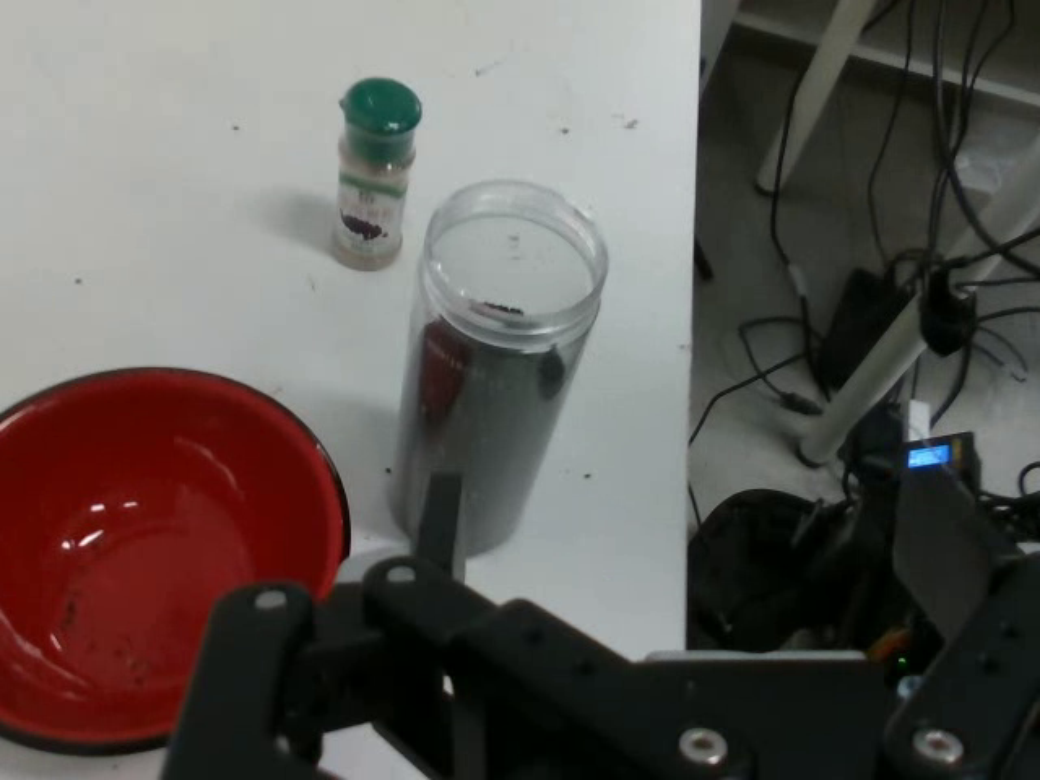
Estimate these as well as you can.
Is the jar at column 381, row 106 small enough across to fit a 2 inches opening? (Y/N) Y.
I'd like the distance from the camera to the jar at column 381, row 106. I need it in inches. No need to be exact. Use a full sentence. Along the camera's viewing axis, the jar at column 381, row 106 is 18 inches out.
